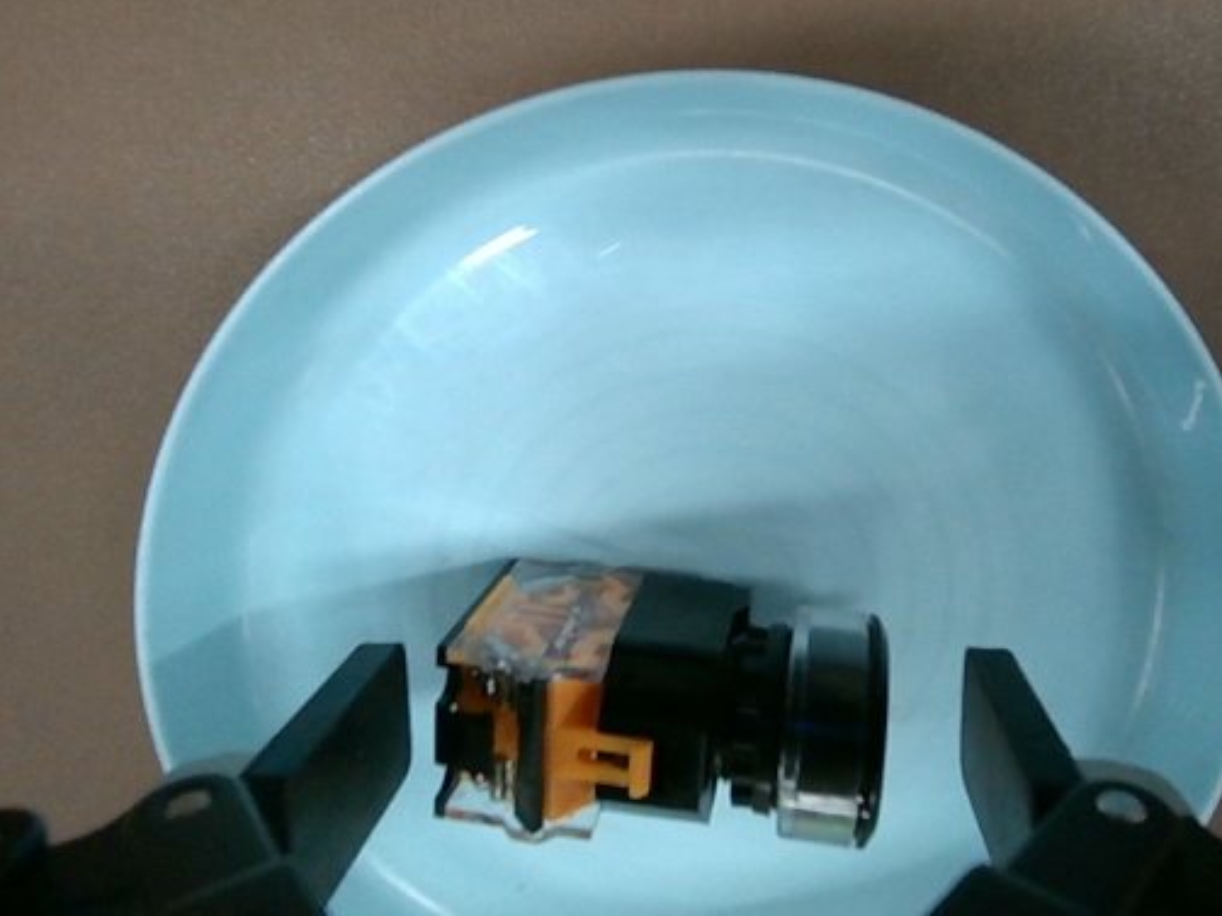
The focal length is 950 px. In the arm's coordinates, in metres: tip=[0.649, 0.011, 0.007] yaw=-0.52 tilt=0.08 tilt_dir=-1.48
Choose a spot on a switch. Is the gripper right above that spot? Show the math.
Switch: pixel (664, 703)
Spot straight below the gripper: (684, 699)
Error right in the picture ≈ -0.002 m
Error up in the picture ≈ 0.014 m
Picture right, in the arm's axes = (cos(yaw), sin(yaw)) = (cos(-0.52), sin(-0.52)) = (0.868, -0.497)
Picture up, in the arm's axes = (-sin(yaw), cos(yaw)) = (0.497, 0.868)
Move = error right * picture right + error up * picture up = -0.002 * (0.868, -0.497) + 0.014 * (0.497, 0.868) = (0.005, 0.013) m
Goal = tip + move = (0.649, 0.011) + (0.005, 0.013) = (0.654, 0.024) m
Distance to move = sqrt(0.005^2 + 0.013^2) = 0.014 m
Lined up (within 0.02 m)? 0.014 < 0.02, so yes
